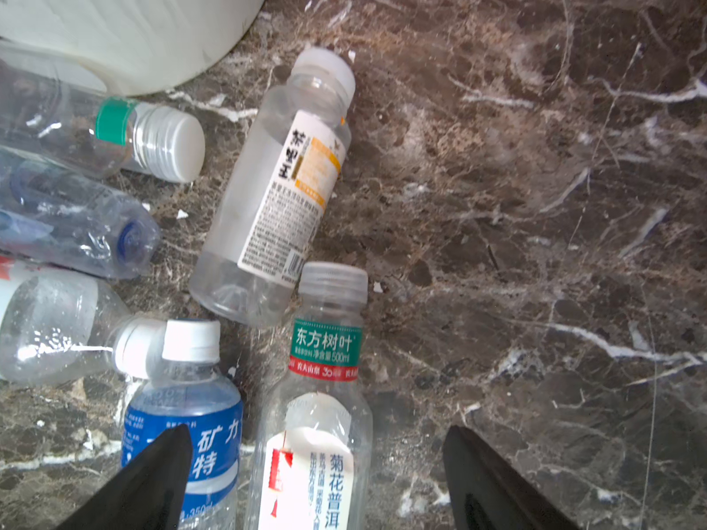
<question>With y growing downward, would a filter keeping objects whose y is greater than the y of the white-yellow-labelled bottle seen at x=290, y=194 keep the blue-labelled bottle seen at x=189, y=412? Answer in JSON.</question>
<answer>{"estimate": "yes"}</answer>
<question>After rotating the image 360 degrees, is the white-yellow-labelled bottle seen at x=290, y=194 on the left or right of the square green-banded bottle seen at x=32, y=115? Answer in JSON.</question>
<answer>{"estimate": "right"}</answer>
<question>Viewing this photo on a small screen that starts at the top and scrolls down, which of the blue-labelled bottle seen at x=189, y=412 or the square green-banded bottle seen at x=32, y=115 comes into view last? Answer in JSON.</question>
<answer>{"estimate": "the blue-labelled bottle"}</answer>
<question>From the viewpoint of someone looking back toward the camera, is the blue-labelled bottle seen at x=189, y=412 right of the square green-banded bottle seen at x=32, y=115? Answer in JSON.</question>
<answer>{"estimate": "no"}</answer>
